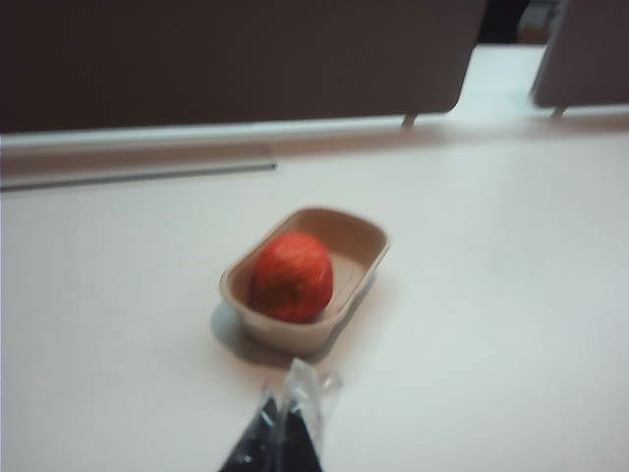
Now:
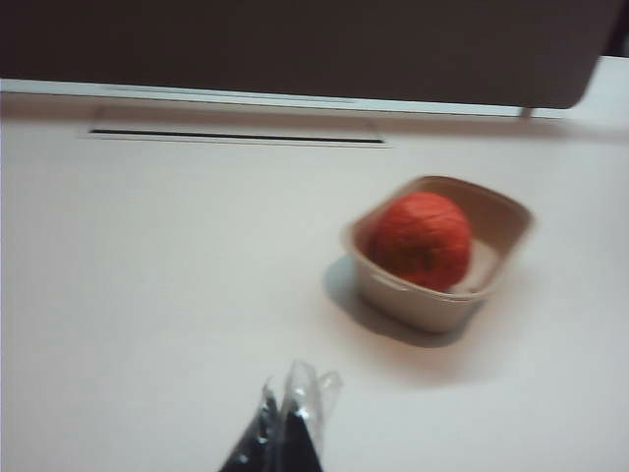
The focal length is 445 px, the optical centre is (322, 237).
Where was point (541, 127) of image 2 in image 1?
[423, 134]
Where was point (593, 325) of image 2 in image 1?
[440, 326]
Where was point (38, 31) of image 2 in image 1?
out of view
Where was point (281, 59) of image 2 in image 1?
[172, 95]
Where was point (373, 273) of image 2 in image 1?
[246, 317]
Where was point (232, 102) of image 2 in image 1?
[129, 139]
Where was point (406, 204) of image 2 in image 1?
[276, 246]
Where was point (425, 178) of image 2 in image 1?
[301, 211]
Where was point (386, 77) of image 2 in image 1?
[277, 102]
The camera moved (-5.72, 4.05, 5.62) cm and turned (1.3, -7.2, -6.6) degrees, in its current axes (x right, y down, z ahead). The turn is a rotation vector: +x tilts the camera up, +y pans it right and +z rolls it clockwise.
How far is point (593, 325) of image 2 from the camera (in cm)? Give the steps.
Match in image 1: (440, 326)
Lens distortion: small
Corrected for the turn = (440, 326) rotated by (-1.3, 7.2, 6.6) degrees = (491, 357)
Shift in x = 491 - 593 = -102 px
Pixels from centre = 491 - 322 = 169 px
Depth = (focal length × move right - pixels from centre × move ahead) / shift = (445 × (-5.72) - 169 × 5.62) / (-102) = (-2545.4 - 949.78) / (-102) = -3495.18 / (-102) = 34.3 cm
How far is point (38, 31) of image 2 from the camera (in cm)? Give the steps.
Match in image 1: out of view, so can't triangulate
Depth by eye ≈ 58.0 cm
